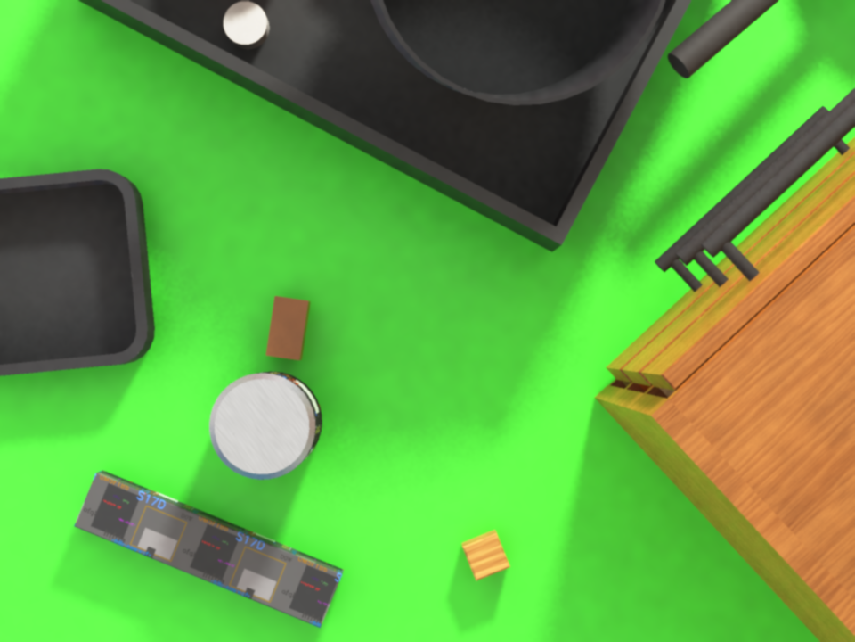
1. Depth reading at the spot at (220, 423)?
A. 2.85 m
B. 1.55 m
B. 1.55 m
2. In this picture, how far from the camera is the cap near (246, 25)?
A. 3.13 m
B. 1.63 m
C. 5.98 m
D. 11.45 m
B. 1.63 m
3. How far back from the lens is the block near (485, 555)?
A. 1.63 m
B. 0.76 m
A. 1.63 m
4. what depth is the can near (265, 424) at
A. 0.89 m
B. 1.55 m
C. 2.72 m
B. 1.55 m
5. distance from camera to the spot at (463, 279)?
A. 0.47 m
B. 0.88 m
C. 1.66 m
C. 1.66 m
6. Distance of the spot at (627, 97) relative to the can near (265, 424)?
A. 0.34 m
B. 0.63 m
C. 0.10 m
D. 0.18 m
A. 0.34 m
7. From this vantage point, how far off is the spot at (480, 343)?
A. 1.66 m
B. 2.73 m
A. 1.66 m
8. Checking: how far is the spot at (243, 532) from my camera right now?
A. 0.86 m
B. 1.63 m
B. 1.63 m
